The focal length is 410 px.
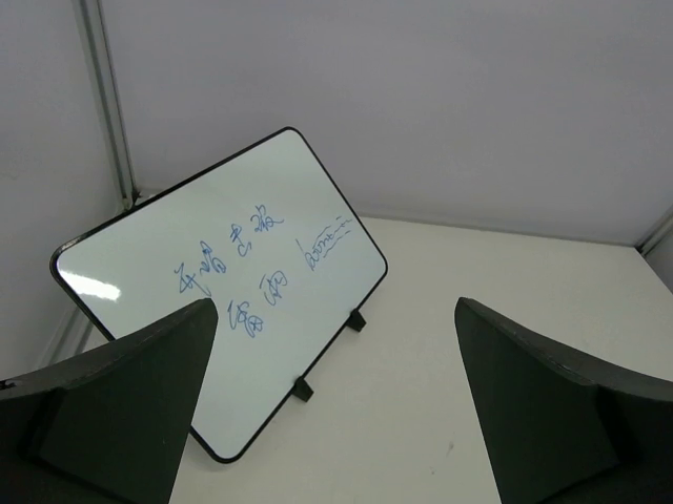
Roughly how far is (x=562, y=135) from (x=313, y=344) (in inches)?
24.59

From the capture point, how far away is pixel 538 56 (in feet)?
2.238

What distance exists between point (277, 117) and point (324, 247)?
0.899 feet

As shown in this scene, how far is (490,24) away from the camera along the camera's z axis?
64.5 centimetres

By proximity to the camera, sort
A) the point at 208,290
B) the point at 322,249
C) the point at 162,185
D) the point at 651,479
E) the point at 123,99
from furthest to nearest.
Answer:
the point at 162,185
the point at 123,99
the point at 322,249
the point at 208,290
the point at 651,479

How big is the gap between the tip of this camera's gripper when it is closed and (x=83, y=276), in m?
0.370

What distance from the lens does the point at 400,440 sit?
54.1cm

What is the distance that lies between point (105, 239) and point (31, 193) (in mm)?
174

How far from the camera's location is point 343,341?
630 mm

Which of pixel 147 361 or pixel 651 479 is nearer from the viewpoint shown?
pixel 651 479

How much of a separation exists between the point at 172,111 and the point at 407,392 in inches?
24.31

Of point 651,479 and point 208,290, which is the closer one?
point 651,479

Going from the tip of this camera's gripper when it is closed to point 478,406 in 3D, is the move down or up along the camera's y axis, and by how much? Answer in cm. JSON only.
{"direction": "down", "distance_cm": 2.8}

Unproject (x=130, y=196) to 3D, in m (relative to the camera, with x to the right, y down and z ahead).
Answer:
(-0.422, -0.125, 0.833)

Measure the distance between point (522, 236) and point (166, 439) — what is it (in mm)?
928

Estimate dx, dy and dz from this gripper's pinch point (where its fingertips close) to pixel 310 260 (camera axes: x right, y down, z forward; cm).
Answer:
(-4.0, -1.4, 46.6)

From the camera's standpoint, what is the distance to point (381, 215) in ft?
2.989

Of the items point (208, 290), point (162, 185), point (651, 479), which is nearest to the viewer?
point (651, 479)

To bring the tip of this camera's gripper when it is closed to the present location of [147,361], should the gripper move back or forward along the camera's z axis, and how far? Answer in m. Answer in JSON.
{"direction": "back", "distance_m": 0.051}

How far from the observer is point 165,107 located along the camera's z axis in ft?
2.378

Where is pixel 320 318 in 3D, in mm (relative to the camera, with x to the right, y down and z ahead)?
(-27, 87, 597)

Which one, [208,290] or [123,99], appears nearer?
[208,290]

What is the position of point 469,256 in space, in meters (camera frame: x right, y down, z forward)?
(0.263, -0.004, 0.829)

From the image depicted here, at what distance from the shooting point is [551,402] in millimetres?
83

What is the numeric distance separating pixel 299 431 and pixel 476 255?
19.97 inches

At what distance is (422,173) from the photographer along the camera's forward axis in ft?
2.748

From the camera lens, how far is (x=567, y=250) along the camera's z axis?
0.913 m
